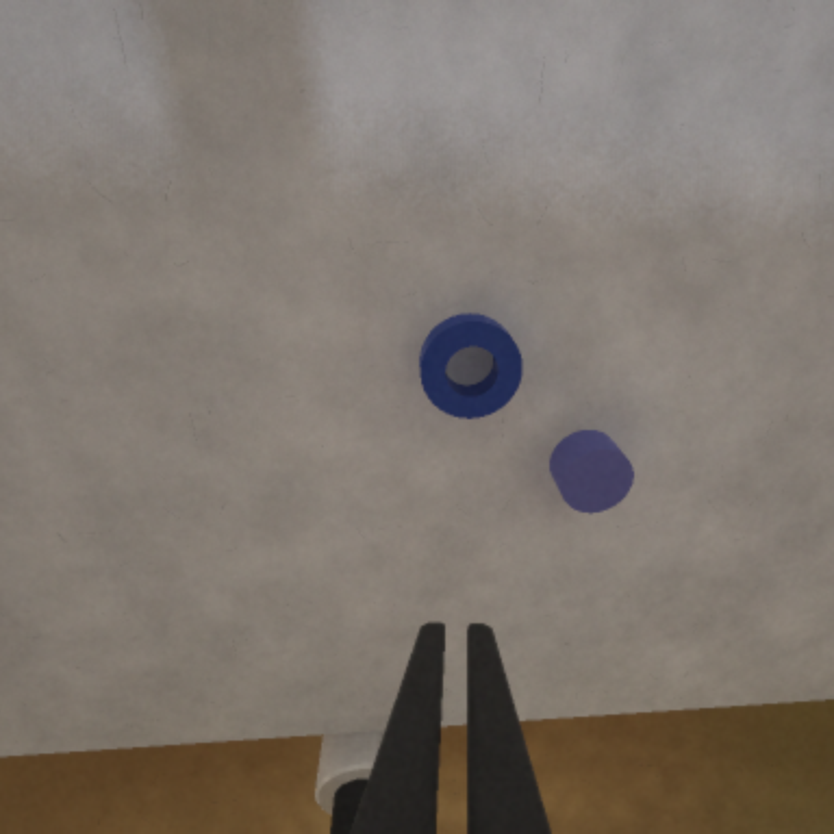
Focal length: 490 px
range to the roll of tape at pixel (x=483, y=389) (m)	0.307
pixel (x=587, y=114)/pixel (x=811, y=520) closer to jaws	pixel (x=587, y=114)
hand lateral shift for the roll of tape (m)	right: 0.013
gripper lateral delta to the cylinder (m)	right: 0.086
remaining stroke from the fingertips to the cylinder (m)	0.203
